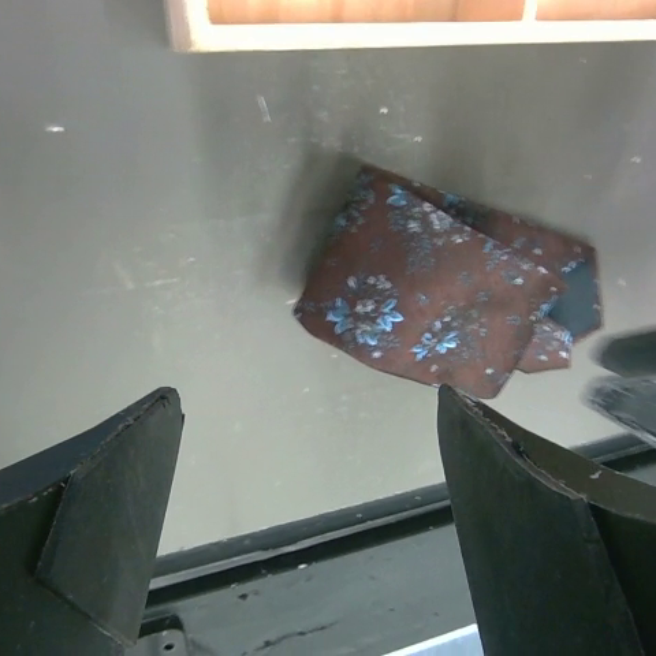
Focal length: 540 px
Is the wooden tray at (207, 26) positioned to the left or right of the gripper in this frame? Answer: left
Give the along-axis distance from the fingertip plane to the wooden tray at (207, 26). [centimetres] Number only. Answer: 8.0
